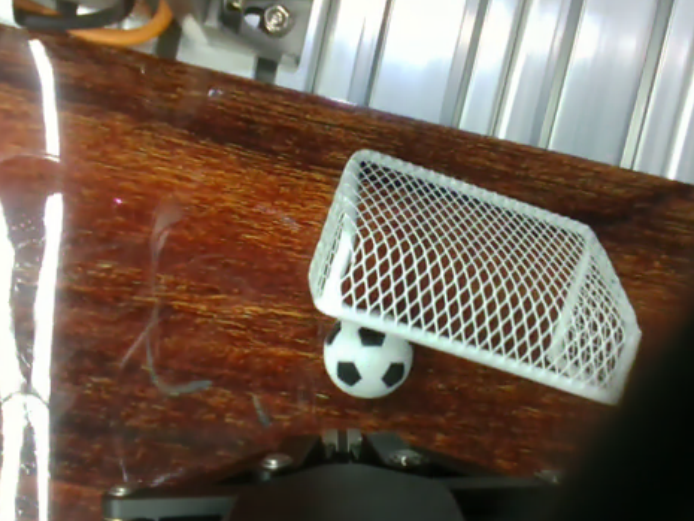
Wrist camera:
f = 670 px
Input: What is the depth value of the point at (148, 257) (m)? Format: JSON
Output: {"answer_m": 0.274}
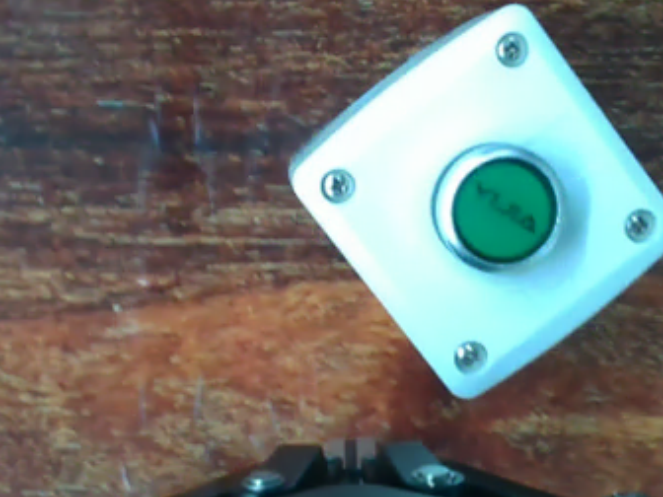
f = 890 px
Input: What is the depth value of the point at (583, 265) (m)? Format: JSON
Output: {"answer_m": 0.210}
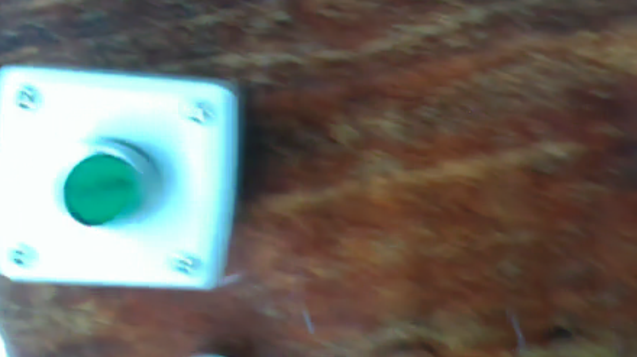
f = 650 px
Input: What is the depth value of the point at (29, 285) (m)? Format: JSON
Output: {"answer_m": 0.295}
